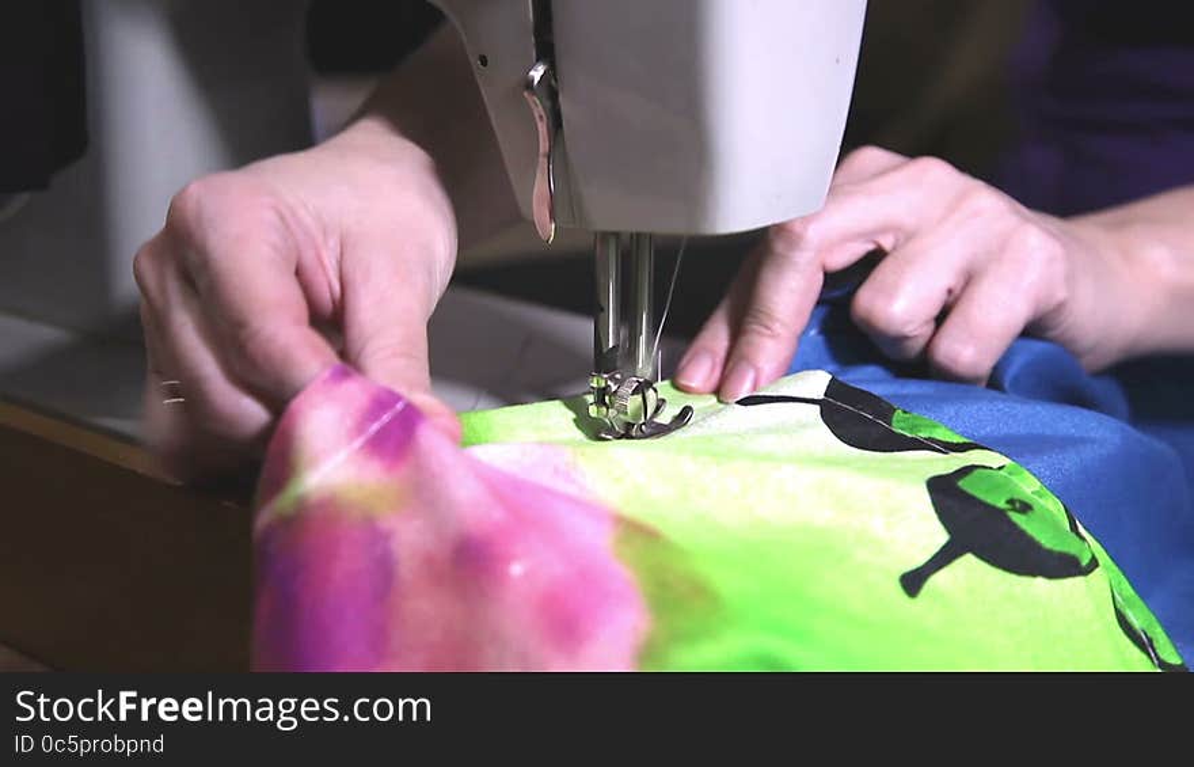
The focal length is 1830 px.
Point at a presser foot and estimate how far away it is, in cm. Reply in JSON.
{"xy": [631, 407], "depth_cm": 45.3}
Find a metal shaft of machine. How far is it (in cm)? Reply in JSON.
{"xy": [642, 306], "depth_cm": 46.4}
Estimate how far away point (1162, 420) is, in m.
0.58
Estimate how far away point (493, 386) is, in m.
0.55
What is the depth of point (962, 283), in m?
0.51
